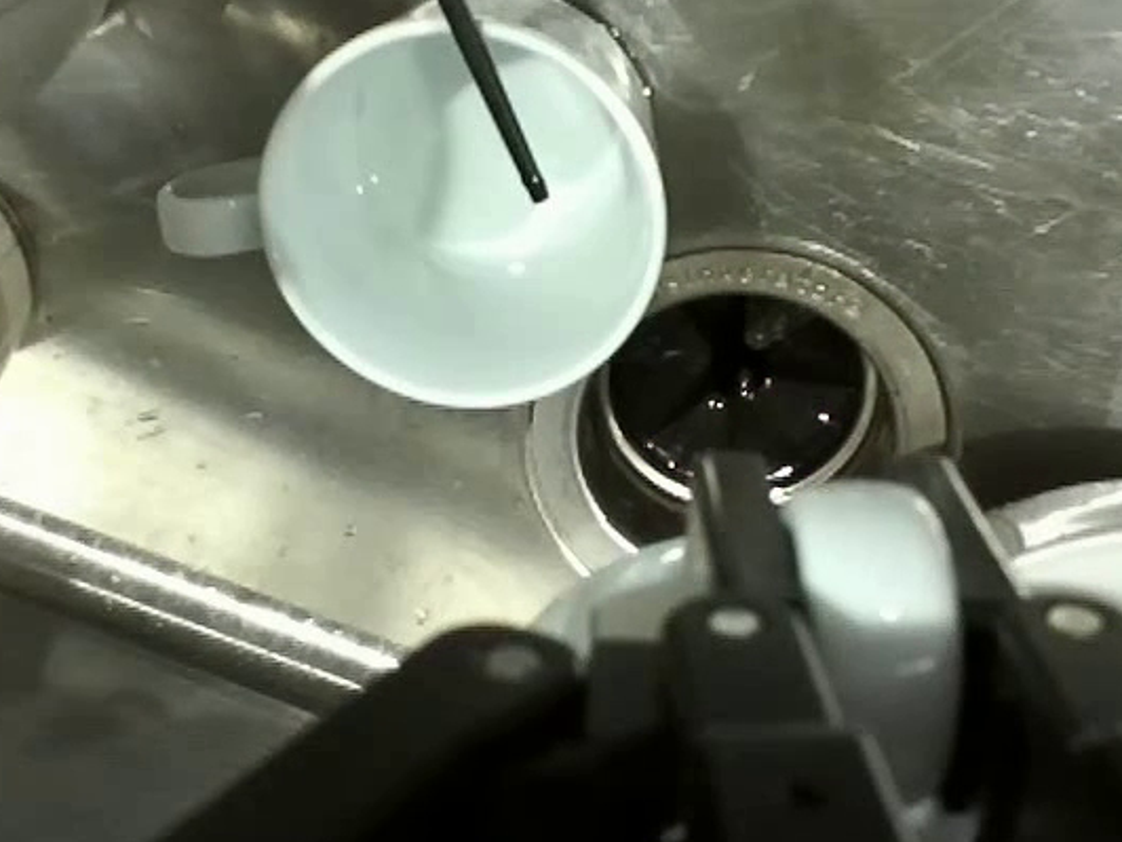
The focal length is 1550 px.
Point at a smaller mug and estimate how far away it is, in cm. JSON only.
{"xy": [471, 290], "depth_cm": 34.8}
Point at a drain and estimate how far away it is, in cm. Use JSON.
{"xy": [770, 368], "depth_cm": 44.0}
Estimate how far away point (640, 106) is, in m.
0.367
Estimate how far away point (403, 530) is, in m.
0.448
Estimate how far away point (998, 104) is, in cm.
37.3
